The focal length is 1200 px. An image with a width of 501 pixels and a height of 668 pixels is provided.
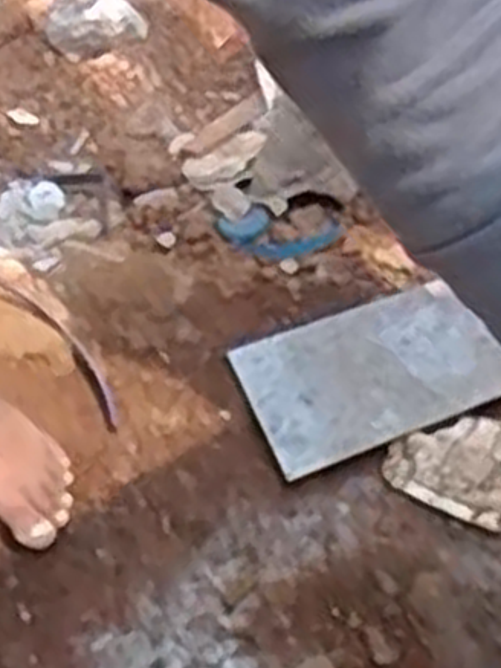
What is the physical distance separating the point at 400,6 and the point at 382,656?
82.2 centimetres

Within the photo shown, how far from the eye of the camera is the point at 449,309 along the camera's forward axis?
125.1 centimetres

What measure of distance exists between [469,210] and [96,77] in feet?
3.776

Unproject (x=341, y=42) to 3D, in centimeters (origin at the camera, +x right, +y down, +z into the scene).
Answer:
(2.5, -8.2, 33.9)

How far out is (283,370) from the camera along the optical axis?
1196 mm

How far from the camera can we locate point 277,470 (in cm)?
116.2

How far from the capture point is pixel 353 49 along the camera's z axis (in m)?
0.339

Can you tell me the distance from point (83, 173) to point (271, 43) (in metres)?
1.012

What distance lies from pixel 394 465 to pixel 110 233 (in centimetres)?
39.4

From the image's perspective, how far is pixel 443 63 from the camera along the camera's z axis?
0.335 metres

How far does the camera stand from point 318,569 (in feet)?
3.661

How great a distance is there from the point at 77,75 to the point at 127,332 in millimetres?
387

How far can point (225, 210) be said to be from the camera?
1.288 meters

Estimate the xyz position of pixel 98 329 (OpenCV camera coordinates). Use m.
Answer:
(-0.154, -0.005, 1.215)

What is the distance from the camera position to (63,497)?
1071mm

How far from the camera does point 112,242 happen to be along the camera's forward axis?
1289 mm

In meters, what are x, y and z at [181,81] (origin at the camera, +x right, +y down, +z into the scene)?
(-0.083, -0.302, 1.441)

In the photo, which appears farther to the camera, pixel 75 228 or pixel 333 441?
pixel 75 228

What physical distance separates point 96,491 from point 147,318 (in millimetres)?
198
